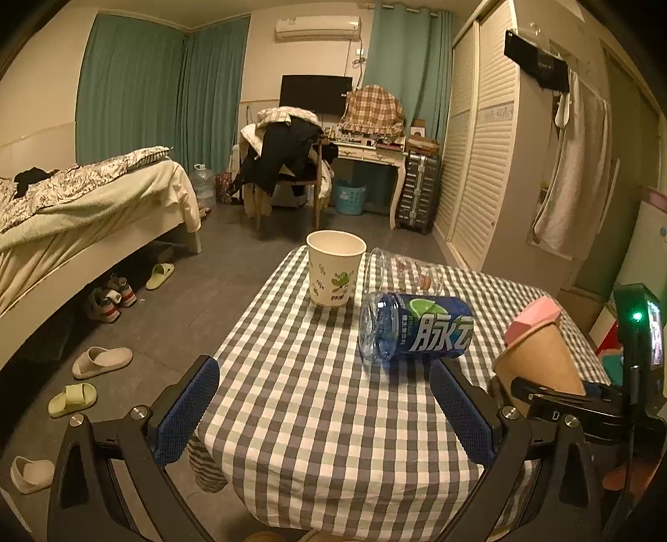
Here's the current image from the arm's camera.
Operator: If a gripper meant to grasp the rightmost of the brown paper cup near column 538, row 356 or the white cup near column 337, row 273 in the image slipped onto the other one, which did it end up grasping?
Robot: The white cup
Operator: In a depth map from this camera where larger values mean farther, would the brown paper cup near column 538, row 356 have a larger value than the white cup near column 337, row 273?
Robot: No
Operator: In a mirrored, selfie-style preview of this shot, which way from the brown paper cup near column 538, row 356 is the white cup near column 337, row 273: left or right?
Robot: Right
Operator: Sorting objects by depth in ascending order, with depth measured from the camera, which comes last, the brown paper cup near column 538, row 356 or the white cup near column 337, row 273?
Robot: The white cup
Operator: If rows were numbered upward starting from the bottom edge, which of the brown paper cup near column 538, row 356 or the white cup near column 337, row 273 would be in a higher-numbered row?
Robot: The white cup
